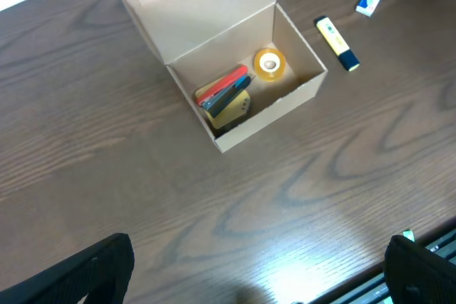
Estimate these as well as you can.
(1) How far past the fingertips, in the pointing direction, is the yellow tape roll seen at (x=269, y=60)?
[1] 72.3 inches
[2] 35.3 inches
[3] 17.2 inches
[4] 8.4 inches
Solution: [3]
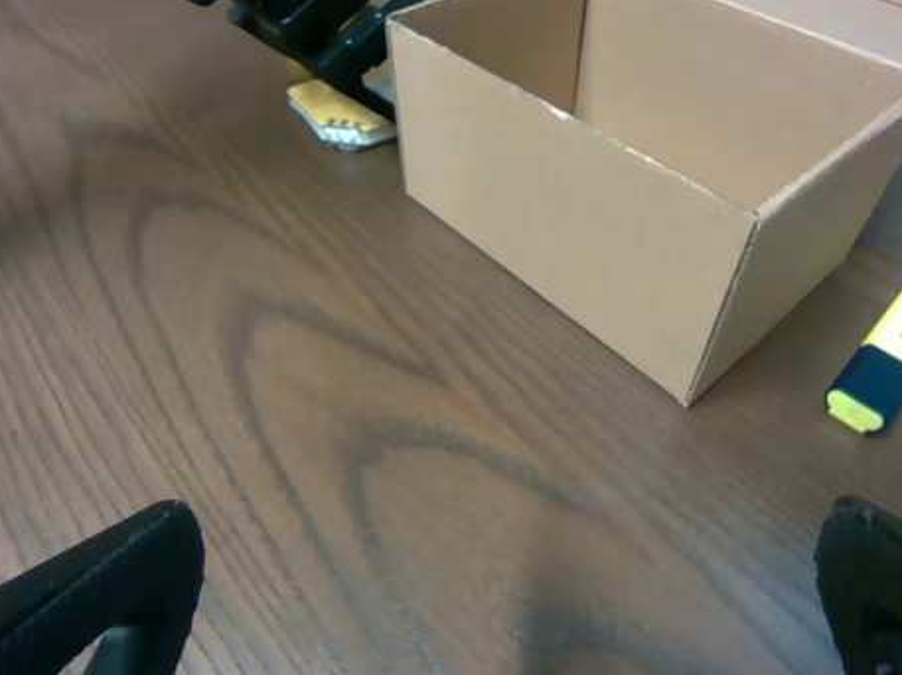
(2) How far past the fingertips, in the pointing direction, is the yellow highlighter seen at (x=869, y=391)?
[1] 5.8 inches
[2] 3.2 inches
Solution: [1]
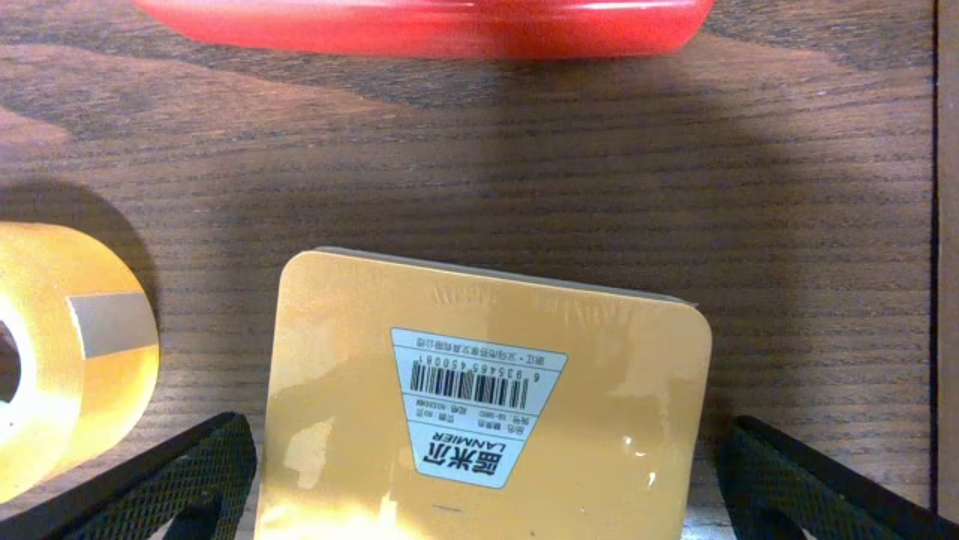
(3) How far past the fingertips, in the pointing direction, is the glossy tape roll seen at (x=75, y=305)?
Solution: 0.3 inches
